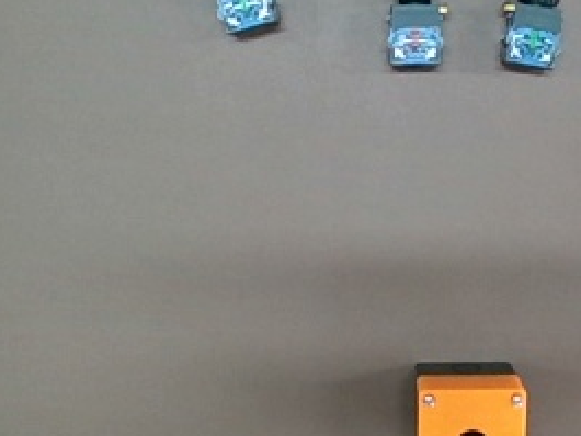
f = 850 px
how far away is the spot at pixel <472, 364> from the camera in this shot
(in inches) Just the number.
23.9
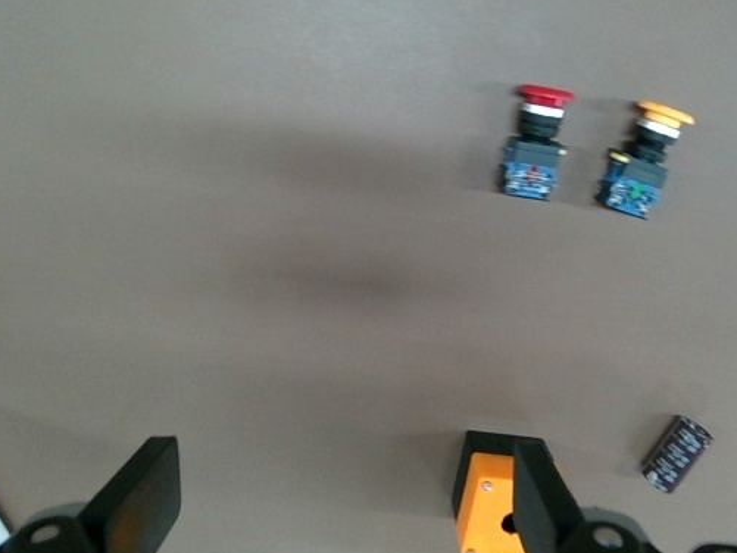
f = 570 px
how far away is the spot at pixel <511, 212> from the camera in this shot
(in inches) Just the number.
17.1
